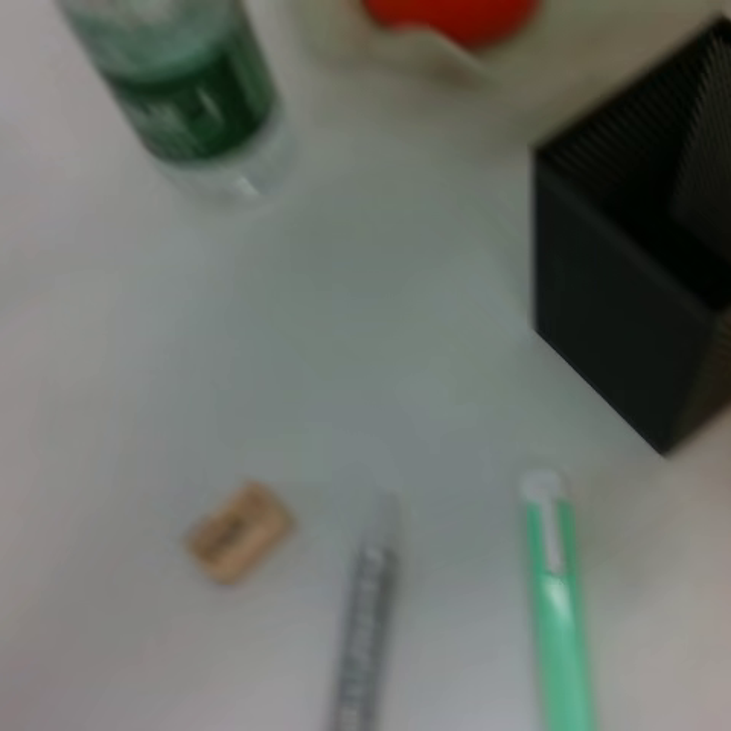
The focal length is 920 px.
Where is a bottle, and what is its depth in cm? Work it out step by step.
Location: (180, 64)
Opposite edges: (126, 117), (256, 40)
Apparent size = √((256 - 126)² + (117 - 40)²) = 151 px
Real size ≈ 5.6 cm
Distance = focal length × real size / apparent size = 920 × 5.6 / 151 = 34.1 cm
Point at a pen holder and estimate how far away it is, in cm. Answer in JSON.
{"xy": [708, 209], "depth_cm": 32.5}
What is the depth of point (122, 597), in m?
0.32
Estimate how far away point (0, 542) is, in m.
0.34
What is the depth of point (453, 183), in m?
0.38
